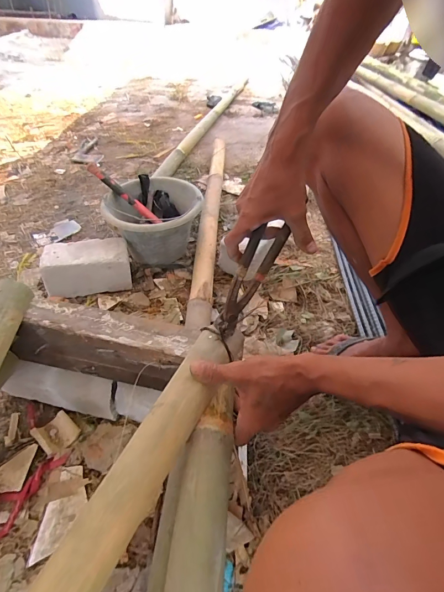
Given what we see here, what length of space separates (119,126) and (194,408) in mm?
1807

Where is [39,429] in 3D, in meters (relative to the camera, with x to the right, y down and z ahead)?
(-0.307, 0.218, 0.560)

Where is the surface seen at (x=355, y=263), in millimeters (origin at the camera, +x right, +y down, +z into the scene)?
(214, -56, 546)

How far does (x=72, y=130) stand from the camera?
1692 millimetres

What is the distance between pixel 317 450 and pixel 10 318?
512 mm

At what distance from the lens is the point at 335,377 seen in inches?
13.73

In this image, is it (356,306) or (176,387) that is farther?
(356,306)

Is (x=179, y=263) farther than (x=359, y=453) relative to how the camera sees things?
Yes

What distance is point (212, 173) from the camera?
3.930ft

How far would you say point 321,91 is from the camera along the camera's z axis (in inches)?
13.95

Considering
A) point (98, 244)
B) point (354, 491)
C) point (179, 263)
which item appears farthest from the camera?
point (179, 263)

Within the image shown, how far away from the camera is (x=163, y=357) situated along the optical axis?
0.485 m

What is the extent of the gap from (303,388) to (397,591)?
0.253 metres

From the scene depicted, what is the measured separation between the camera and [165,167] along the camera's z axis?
3.973ft

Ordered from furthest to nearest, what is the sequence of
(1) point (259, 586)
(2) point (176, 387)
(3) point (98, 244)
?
(3) point (98, 244) → (2) point (176, 387) → (1) point (259, 586)

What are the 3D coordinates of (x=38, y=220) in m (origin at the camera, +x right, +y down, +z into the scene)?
(-0.603, -0.250, 1.019)

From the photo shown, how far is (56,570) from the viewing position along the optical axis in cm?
29.4

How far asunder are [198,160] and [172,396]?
121.3 centimetres

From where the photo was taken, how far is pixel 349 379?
339 millimetres

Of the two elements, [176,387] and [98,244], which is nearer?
[176,387]

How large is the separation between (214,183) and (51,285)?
0.642 metres

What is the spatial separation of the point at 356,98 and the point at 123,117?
1.806 m

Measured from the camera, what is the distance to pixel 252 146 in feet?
4.958
